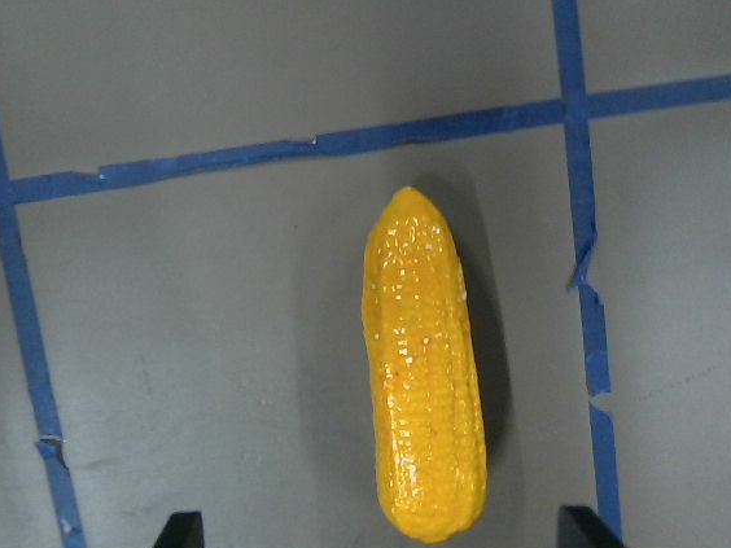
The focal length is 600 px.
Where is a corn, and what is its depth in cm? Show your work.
Pixel: (430, 473)
Edges: (406, 188), (438, 540)
Size in the image = sqrt((438 - 406)^2 + (540 - 188)^2) = 353 px
True size ≈ 13.3 cm
Depth = focal length * true size / size in the image = 600 * 13.3 / 353 = 22.6 cm
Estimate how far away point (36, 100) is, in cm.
23.5
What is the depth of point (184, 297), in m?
0.247
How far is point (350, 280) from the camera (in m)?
0.247
